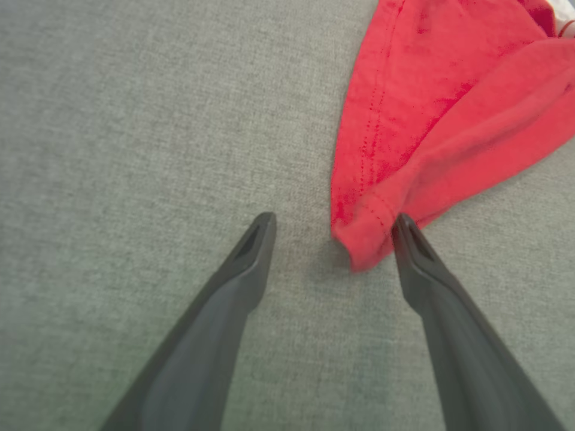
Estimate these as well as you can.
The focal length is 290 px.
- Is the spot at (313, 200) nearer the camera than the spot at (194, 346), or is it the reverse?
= spot at (194, 346)
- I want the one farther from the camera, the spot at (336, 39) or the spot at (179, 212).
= spot at (336, 39)
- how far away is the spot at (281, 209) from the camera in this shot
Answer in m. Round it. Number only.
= 0.11
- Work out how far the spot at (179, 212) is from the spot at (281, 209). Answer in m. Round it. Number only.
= 0.03
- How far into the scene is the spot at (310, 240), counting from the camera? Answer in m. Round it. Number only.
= 0.10
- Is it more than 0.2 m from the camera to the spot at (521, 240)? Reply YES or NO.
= NO
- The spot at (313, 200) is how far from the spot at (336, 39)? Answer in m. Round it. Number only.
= 0.10
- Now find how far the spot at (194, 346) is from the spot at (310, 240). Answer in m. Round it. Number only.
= 0.05
